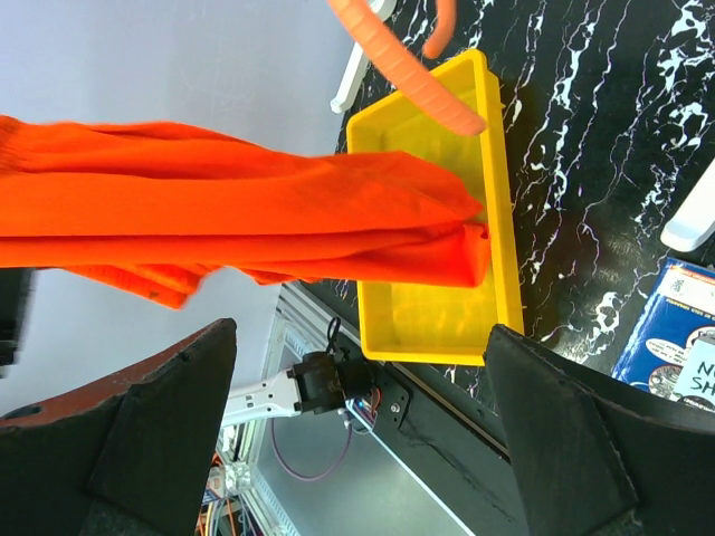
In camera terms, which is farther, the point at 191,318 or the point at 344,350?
the point at 191,318

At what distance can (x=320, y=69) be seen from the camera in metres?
0.796

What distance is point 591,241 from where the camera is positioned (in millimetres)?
469

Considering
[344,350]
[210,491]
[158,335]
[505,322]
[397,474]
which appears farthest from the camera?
[210,491]

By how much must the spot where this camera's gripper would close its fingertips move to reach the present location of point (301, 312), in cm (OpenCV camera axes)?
(-12.2, 6.0, 74.0)

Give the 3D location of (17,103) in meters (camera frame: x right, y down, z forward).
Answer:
(-0.448, -0.221, 0.563)

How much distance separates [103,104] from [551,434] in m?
0.720

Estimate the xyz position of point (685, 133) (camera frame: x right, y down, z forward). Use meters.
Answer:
(0.304, -0.131, 0.406)

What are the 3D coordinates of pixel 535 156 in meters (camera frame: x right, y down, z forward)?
(0.206, -0.138, 0.517)

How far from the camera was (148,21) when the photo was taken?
2.005 ft

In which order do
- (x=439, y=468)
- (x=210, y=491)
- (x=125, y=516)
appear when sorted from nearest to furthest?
(x=125, y=516) → (x=439, y=468) → (x=210, y=491)

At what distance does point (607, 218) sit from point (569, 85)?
0.519ft

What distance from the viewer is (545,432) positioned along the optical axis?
0.330 ft

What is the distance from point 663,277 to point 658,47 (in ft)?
0.742

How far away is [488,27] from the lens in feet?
1.855

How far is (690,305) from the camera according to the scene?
38.2 centimetres

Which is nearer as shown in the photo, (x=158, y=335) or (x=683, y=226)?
(x=683, y=226)

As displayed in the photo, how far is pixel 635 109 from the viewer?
1.435 ft

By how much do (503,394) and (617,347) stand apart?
0.389m

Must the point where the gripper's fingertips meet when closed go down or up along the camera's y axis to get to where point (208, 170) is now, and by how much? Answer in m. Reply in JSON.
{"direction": "up", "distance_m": 0.092}

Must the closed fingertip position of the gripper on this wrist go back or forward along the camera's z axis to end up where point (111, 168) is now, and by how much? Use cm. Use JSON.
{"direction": "forward", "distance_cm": 13.4}

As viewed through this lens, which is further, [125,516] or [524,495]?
[524,495]

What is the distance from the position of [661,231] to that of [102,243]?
18.74 inches

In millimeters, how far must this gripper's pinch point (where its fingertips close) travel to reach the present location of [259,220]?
173

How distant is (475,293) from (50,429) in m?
0.550

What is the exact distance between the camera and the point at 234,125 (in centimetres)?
74.4

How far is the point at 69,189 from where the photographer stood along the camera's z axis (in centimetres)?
26.0
